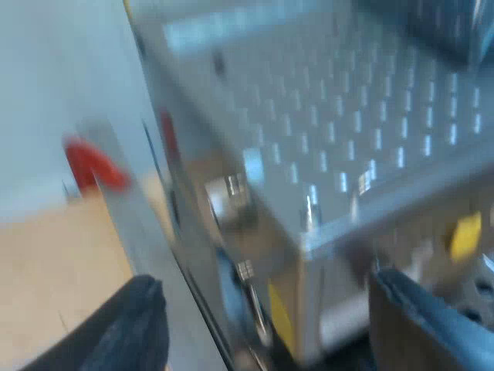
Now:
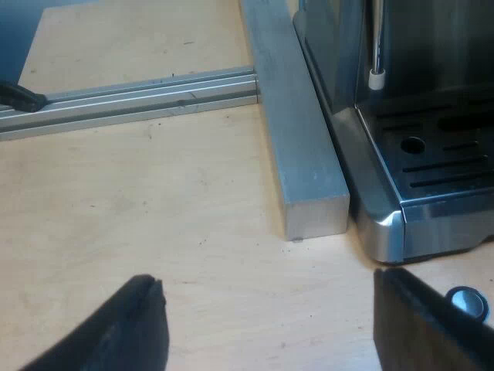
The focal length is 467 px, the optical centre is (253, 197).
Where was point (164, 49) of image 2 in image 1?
[44, 289]
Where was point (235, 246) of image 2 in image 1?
out of view
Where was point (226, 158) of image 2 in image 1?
out of view
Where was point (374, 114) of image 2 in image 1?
[266, 351]
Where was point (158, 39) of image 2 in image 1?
[35, 278]
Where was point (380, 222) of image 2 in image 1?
out of view
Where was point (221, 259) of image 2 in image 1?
out of view
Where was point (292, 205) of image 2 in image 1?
out of view
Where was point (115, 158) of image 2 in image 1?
out of view
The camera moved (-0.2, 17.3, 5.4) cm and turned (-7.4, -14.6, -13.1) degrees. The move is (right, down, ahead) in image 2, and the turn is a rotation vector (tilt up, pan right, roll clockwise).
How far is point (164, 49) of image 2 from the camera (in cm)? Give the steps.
Same point in image 1: (44, 289)
Lens distortion: small
Without the rotation = (44, 289) rotated by (7.4, 14.6, 13.1) degrees = (168, 191)
Shift in y = 191 − 49 = 142 px
Pixels from centre = 191 − 197 = -6 px
Depth = (focal length × move down − pixels from centre × move ahead) ÷ shift = (467 × 17.3 − (-6) × 5.4) ÷ 142 = (8079.1 − (-32.4)) ÷ 142 = 8111.5 ÷ 142 = 57.1 cm
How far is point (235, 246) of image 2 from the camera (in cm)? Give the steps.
Same point in image 1: out of view, so can't triangulate
Depth ≈ 39.4 cm
